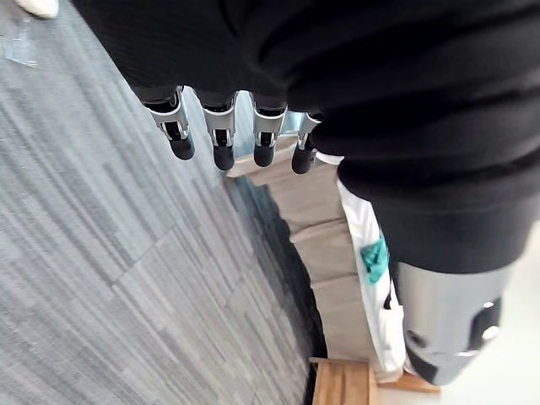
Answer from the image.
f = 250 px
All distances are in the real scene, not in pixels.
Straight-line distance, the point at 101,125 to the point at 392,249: 81 cm.
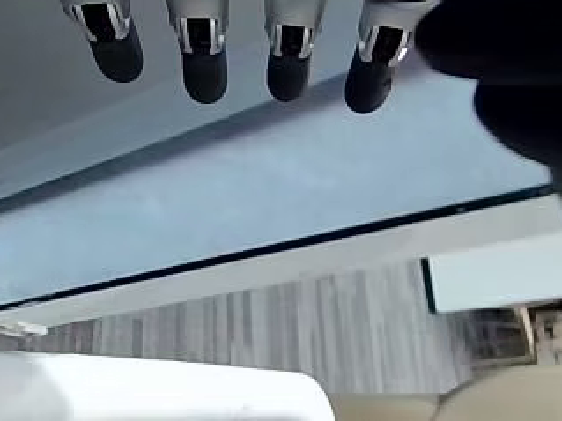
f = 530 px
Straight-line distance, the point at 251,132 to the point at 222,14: 35 cm.
